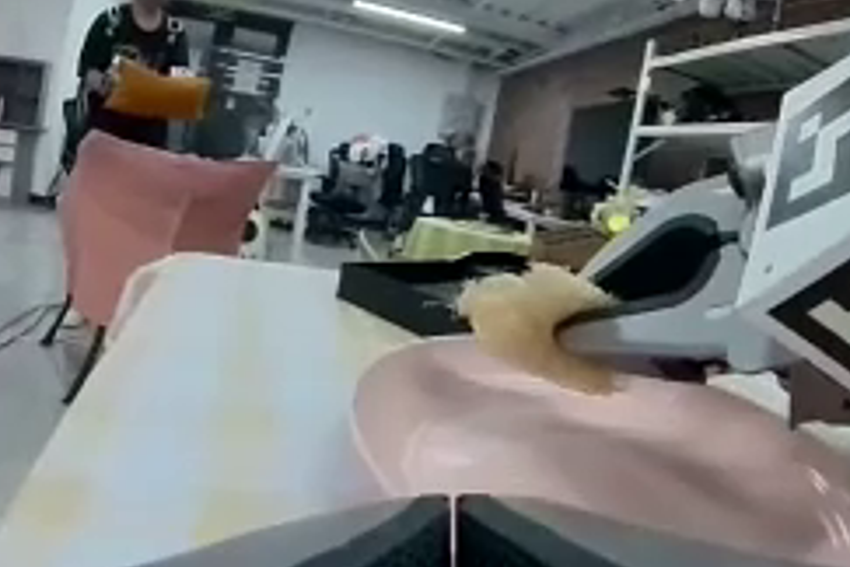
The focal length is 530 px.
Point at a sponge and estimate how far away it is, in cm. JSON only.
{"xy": [526, 320], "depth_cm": 26.1}
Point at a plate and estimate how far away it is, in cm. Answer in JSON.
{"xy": [624, 439], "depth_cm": 28.3}
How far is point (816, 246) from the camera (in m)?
0.119
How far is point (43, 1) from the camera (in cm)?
375.3
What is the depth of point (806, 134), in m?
0.150
